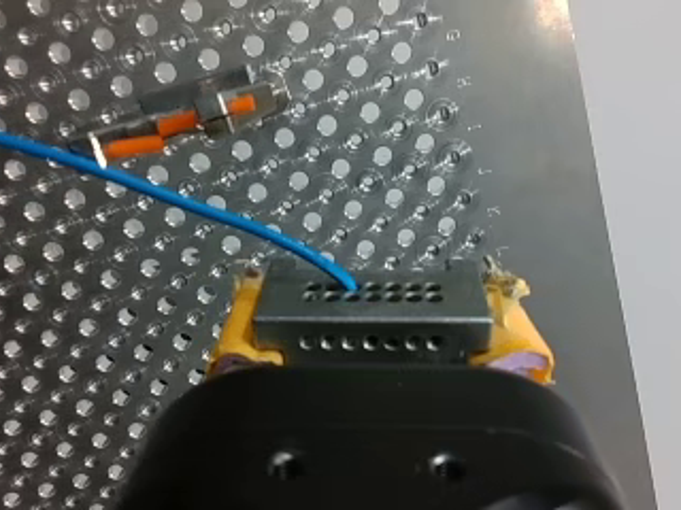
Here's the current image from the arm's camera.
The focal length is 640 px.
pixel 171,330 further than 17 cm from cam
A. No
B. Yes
B.
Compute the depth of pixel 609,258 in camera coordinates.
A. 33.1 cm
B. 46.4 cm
A.
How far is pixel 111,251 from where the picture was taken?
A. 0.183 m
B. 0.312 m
B.
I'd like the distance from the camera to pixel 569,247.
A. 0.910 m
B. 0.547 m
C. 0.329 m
C.
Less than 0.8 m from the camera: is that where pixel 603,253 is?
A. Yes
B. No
A.
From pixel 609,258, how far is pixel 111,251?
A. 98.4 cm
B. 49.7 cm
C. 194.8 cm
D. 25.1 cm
D.
